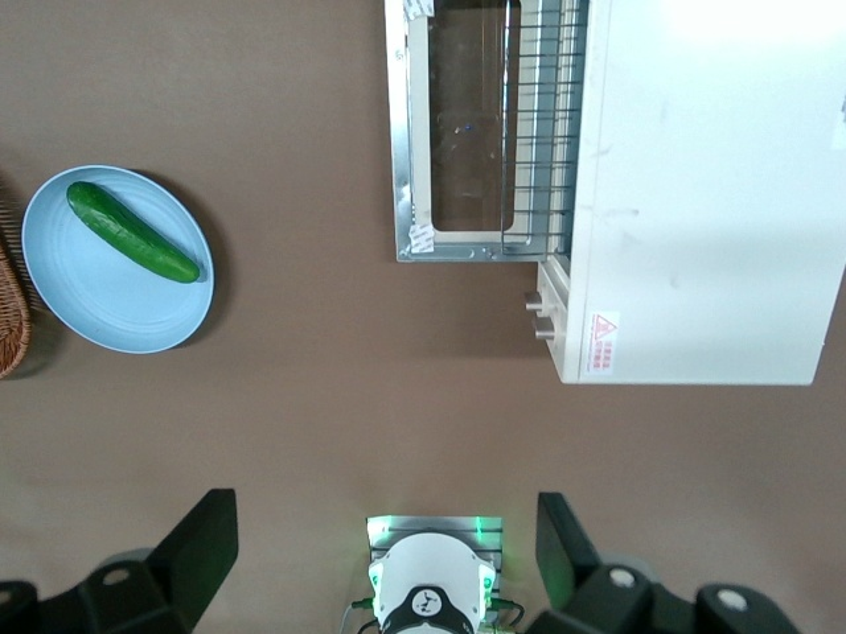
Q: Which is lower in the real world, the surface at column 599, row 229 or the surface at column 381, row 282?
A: The surface at column 381, row 282.
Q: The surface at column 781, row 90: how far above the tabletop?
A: 208 mm.
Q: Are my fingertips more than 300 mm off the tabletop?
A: Yes.
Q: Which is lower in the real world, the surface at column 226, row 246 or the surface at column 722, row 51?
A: The surface at column 226, row 246.
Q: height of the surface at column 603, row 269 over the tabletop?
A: 206 mm.
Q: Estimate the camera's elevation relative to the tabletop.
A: 582 mm.
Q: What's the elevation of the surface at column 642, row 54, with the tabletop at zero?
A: 206 mm.
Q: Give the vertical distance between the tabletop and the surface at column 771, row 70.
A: 208 mm.
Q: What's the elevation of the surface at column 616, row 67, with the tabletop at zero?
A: 206 mm.
